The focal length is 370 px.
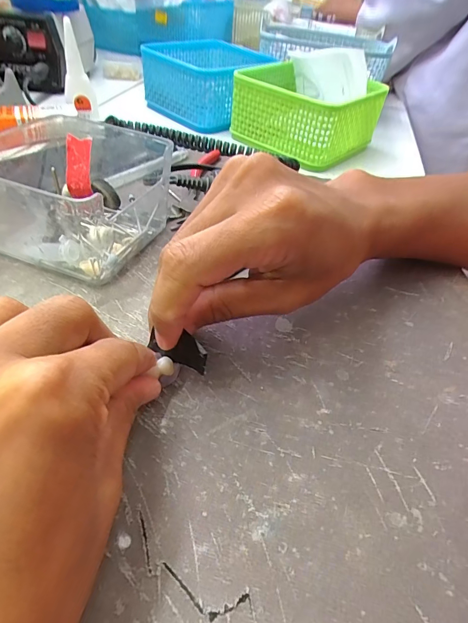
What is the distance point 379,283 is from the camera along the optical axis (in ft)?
0.846

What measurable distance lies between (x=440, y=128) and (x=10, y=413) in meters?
0.668

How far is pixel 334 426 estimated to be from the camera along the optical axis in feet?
0.578

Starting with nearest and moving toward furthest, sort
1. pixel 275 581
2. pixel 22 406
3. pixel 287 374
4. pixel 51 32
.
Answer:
pixel 22 406 → pixel 275 581 → pixel 287 374 → pixel 51 32

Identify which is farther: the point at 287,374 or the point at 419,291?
the point at 419,291

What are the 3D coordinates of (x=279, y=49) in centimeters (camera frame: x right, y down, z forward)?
(5.4, -31.2, 44.6)

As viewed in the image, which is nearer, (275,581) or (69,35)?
(275,581)

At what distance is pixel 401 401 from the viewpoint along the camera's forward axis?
19.0 cm

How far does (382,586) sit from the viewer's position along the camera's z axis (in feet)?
0.435

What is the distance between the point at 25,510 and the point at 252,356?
0.132m

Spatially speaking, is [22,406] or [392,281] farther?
[392,281]

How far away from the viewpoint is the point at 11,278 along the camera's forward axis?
227mm

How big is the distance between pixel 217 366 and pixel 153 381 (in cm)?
4.0

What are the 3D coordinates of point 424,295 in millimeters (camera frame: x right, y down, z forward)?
(128, -11, 252)

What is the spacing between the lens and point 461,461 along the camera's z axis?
0.169 m

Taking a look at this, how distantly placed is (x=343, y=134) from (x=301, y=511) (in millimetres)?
361

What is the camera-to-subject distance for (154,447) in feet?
0.529

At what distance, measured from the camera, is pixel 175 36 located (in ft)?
1.964

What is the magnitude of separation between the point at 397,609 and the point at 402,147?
46.9cm

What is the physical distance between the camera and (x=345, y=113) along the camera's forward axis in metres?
0.360

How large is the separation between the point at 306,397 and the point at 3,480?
13.5cm

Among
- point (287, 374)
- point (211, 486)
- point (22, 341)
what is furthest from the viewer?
point (287, 374)

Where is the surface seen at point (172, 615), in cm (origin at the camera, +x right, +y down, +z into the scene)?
(-2.0, 9.9, 12.1)
